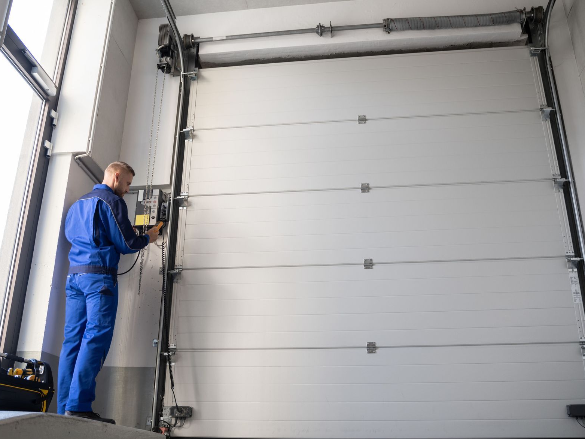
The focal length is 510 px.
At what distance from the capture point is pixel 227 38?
5.81 metres

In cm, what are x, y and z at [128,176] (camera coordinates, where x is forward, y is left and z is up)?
(455, 147, 38)

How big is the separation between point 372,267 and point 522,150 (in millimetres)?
1933

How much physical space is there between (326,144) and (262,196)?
869 mm

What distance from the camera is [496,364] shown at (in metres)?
4.55

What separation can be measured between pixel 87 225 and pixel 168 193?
49.4 inches

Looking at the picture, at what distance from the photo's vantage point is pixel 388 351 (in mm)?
4667

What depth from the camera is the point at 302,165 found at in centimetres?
537

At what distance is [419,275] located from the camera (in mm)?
4882

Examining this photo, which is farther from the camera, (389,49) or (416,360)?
(389,49)

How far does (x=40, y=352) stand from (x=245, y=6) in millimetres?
4317

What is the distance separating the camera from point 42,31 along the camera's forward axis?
16.4ft

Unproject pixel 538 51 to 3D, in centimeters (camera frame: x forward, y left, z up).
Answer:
(557, -260, 177)

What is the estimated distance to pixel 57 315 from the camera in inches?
179

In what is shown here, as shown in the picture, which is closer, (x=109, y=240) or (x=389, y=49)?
(x=109, y=240)

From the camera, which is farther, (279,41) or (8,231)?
(279,41)

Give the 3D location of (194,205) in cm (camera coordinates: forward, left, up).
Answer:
(531, 102, 15)

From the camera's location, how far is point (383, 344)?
4694mm

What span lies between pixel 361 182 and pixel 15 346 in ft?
11.6

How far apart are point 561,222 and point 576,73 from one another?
5.49ft

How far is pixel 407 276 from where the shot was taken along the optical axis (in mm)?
4885
